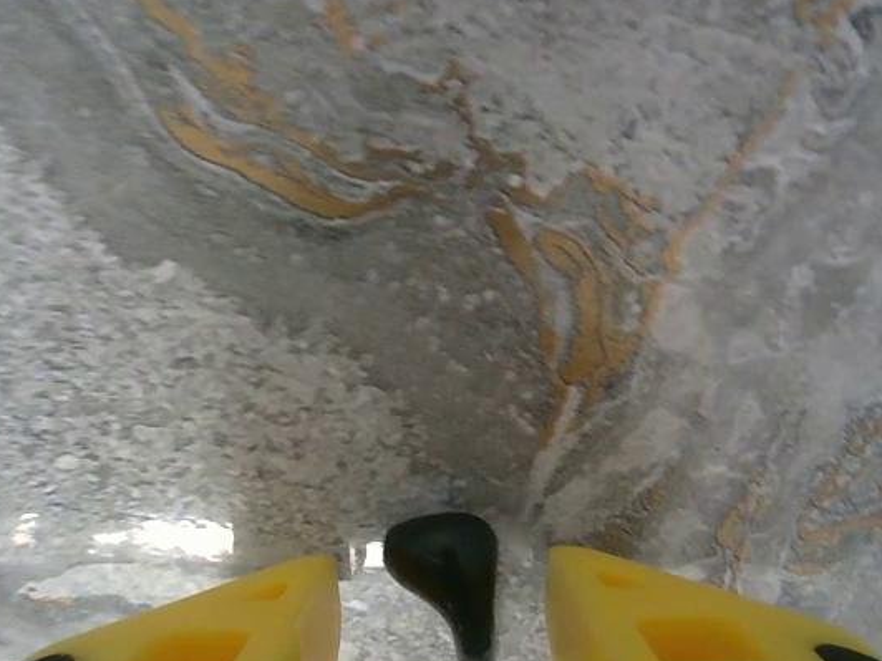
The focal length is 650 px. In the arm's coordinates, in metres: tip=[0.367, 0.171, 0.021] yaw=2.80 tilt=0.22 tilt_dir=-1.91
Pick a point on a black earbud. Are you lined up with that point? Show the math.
Black earbud: at (441, 555)
Spot straight below the gripper: (442, 581)
Gap right in the picture: about 0.001 m
Gap up in the picture: about 0.004 m
Picture right, in the arm's axes = (cos(yaw), sin(yaw)) = (cos(2.80), sin(2.80)) = (-0.942, 0.335)
Picture up, in the arm's axes = (-sin(yaw), cos(yaw)) = (-0.335, -0.942)
Move = gap right * picture right + gap up * picture up = 0.001 * (-0.942, 0.335) + 0.004 * (-0.335, -0.942) = (-0.002, -0.003) m
Target = tip + move = (0.367, 0.171) + (-0.002, -0.003) = (0.365, 0.168) m
Length of the move = sqrt((-0.002)^2 + (-0.003)^2) = 0.004 m
Lined up (within 0.02 m)? 0.004 < 0.02, so yes
